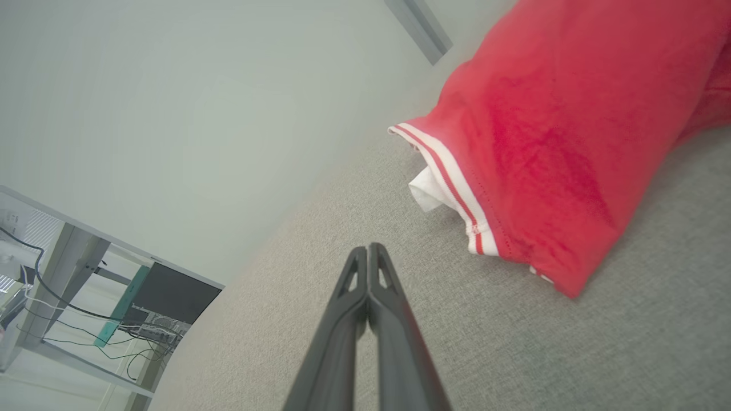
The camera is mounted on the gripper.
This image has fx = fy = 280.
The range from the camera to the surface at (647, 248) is 13 centimeters.
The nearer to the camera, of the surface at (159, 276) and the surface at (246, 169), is the surface at (246, 169).
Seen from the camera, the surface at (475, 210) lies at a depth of 16 centimeters.
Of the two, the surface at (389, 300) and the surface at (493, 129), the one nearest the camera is the surface at (389, 300).
